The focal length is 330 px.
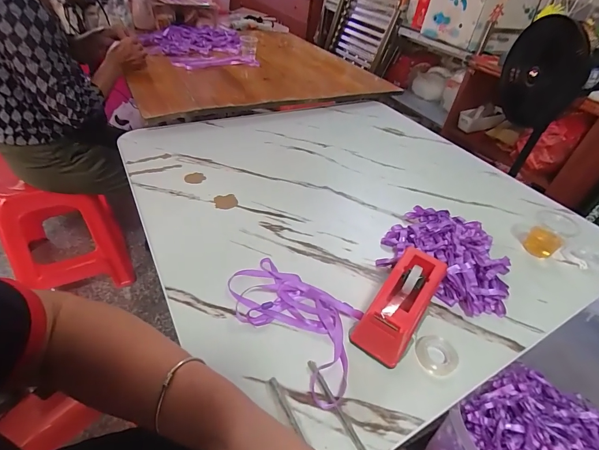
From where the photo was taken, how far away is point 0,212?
1.03m

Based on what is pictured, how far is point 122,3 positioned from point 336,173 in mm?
1374

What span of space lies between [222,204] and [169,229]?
0.348 ft

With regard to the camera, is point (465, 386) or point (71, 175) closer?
point (465, 386)

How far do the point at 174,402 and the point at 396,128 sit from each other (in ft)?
3.03

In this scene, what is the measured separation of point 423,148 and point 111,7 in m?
1.45

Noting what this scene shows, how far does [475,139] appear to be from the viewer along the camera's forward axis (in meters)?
1.79

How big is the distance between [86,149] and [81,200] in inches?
8.02

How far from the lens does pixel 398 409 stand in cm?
36.8

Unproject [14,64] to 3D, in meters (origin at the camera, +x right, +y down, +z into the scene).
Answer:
(-0.669, -0.377, 0.751)

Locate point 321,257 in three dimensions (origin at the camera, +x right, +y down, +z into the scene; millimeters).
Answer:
(35, 52, 531)

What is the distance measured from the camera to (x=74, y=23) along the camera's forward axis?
4.371ft

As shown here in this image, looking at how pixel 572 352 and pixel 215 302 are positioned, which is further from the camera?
pixel 572 352

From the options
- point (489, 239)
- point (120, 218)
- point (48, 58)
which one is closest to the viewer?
point (489, 239)

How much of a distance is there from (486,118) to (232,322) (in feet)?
6.20

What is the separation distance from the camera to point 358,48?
2520 millimetres

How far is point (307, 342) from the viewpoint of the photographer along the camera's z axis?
0.41 meters

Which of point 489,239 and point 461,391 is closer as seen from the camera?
point 461,391

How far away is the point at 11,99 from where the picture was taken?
2.622 feet

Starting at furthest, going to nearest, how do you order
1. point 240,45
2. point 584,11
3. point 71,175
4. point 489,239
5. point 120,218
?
point 584,11, point 120,218, point 240,45, point 71,175, point 489,239

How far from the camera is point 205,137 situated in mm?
818

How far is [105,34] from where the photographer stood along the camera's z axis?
3.416ft

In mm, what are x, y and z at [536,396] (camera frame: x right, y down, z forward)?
(497, 359, 701)
